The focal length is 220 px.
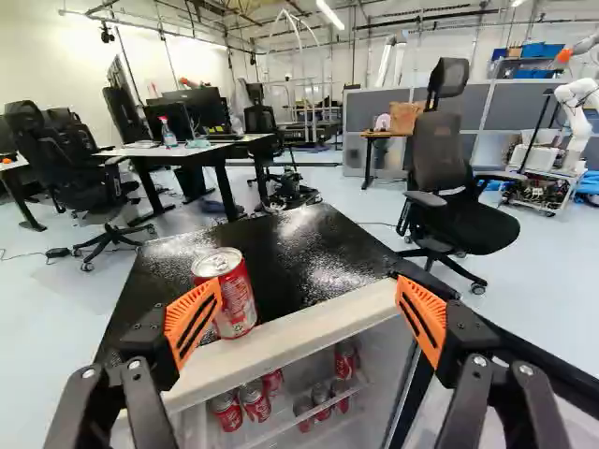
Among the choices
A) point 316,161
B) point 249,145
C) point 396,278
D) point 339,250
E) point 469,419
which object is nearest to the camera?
point 469,419

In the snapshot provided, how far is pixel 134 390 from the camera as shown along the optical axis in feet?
0.302

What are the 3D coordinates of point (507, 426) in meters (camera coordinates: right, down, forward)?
(0.089, 0.086, 0.096)

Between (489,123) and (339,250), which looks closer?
(339,250)

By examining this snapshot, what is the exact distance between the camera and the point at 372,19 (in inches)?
236.75

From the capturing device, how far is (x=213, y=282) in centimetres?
17.1

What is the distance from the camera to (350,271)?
37.9cm

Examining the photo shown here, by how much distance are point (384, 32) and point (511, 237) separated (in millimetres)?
7451

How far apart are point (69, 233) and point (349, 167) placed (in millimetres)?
3641

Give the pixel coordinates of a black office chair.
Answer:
(448,188)

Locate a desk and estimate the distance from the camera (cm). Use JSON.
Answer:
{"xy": [221, 148], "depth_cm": 178.3}

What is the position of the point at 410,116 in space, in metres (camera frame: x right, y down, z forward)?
(1.118, -1.318, 2.460)

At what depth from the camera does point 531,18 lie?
4.901 meters

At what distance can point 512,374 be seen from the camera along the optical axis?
0.100 meters

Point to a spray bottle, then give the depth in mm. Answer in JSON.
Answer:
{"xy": [168, 132], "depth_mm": 1830}

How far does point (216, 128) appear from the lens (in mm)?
2100

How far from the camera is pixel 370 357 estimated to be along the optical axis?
536mm

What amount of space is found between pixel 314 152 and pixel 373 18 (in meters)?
4.281

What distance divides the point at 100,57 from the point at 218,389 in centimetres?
691.1

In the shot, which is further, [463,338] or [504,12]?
[504,12]
